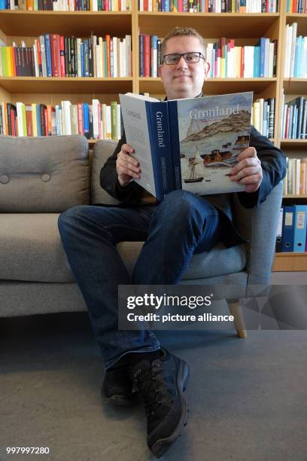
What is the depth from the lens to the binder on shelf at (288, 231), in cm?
201.2
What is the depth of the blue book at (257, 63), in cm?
195.8
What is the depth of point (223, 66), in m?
1.967
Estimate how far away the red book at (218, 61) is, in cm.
196.1
